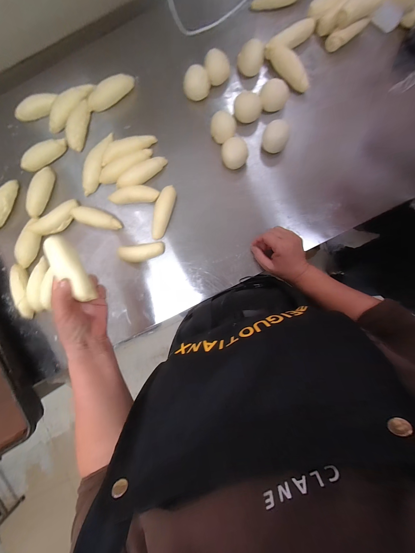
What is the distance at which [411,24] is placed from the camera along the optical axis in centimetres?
44.0

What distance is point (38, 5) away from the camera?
48.2cm

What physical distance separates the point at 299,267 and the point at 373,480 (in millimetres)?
320

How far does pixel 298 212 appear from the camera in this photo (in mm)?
935

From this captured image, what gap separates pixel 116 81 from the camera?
46.3cm

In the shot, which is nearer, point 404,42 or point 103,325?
point 103,325

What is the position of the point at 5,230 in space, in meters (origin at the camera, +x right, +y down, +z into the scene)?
(-0.485, -0.110, 0.501)

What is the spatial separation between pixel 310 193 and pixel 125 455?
96.7 centimetres

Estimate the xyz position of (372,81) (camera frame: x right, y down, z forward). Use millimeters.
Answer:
(412, -487, 520)

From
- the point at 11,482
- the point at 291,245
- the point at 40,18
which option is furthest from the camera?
the point at 11,482

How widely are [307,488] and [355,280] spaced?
1083 millimetres

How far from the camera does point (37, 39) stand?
1.690 ft

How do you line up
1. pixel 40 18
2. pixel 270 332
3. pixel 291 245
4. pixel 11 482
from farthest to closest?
pixel 11 482, pixel 40 18, pixel 291 245, pixel 270 332

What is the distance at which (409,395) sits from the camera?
0.144 meters

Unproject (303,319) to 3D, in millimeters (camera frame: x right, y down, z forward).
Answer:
(105, 47, 230)

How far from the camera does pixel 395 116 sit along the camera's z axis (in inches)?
20.14

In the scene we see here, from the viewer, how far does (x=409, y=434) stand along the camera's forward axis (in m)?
0.128

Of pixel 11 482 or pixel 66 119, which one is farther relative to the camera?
pixel 11 482

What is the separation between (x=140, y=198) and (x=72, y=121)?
0.221m

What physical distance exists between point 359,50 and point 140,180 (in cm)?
57.1

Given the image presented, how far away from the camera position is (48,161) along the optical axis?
1.545 ft

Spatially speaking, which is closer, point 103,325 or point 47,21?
point 103,325

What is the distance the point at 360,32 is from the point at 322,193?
0.422 metres
